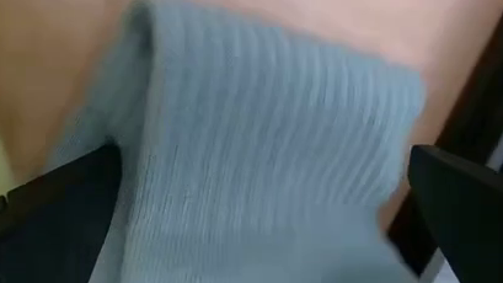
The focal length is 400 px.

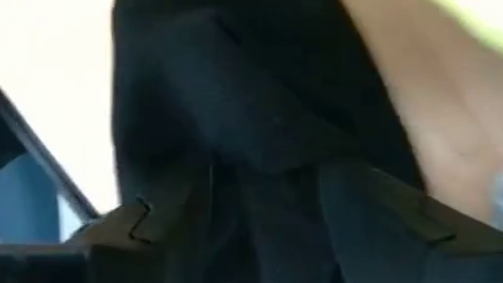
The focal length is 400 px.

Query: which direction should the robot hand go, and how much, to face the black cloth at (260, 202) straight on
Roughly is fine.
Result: left by 0 mm, then down by 11 mm
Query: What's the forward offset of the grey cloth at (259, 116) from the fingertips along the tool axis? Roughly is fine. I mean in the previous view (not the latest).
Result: 10 mm
